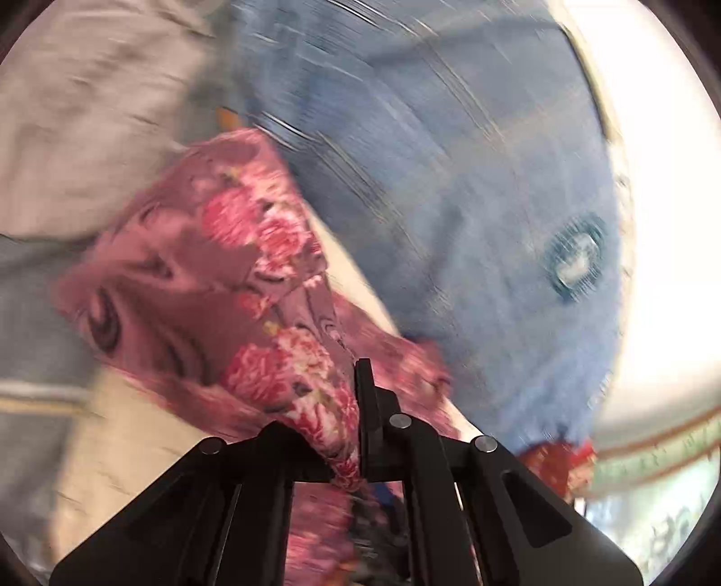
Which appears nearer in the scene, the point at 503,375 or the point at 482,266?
the point at 482,266

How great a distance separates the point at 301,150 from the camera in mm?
247

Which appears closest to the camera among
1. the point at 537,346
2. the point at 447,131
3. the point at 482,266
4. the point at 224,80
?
the point at 224,80

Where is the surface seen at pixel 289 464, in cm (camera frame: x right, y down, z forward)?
(-1.6, 4.2, 5.9)

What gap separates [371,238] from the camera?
30.3 cm

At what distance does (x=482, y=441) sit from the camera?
0.06 meters

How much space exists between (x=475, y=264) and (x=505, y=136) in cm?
16.0

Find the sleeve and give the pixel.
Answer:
[235,280]

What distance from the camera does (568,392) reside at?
0.47m

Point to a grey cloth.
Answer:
(90, 113)

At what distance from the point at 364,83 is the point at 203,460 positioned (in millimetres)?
287

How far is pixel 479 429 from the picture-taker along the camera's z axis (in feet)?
1.83

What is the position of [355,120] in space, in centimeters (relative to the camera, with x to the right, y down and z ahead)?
(0.4, -17.0, 22.5)

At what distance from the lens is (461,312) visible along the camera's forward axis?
35.9 centimetres

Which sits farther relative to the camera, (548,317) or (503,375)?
(503,375)

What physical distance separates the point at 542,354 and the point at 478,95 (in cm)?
42.7

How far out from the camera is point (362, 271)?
0.33m

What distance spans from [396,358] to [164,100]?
1.280 ft

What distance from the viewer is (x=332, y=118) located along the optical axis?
0.23 m
